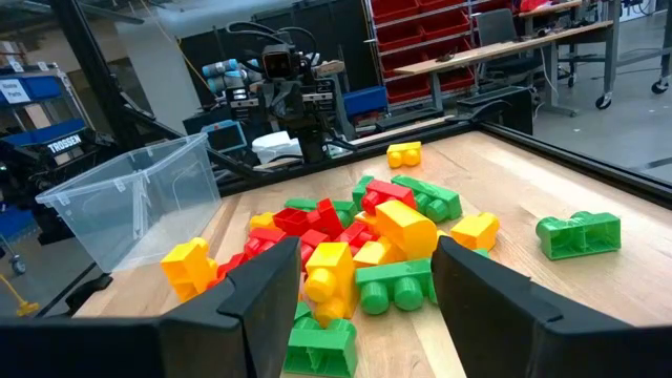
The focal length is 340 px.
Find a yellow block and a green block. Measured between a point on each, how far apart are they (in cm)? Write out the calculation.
Yellow block: at (404, 225), depth ≈ 33.8 cm
Green block: at (584, 235), depth ≈ 32.2 cm
Gap in the image plane ≈ 17.0 cm
Depth gap = 33.8 - 32.2 = 1.6 cm
Distance = √(gap in the image plane² + depth gap²) = √(17.0² + 1.6²) = 17.1 cm
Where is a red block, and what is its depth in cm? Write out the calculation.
Location: (383, 192)
Edges: (362, 199), (412, 191)
Apparent size = √((412 - 362)² + (199 - 191)²) = 51 px
True size ≈ 6.4 cm
Depth = focal length × true size / apparent size = 340 × 6.4 / 51 = 42.7 cm
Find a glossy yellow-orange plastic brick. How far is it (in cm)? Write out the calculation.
Location: (475, 231)
Edges: (450, 231), (496, 231)
Apparent size = 496 - 450 = 46 px
True size ≈ 5.1 cm
Depth = focal length × true size / apparent size = 340 × 5.1 / 46 = 37.7 cm
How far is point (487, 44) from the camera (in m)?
3.586
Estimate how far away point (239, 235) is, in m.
0.554
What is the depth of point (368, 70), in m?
4.366
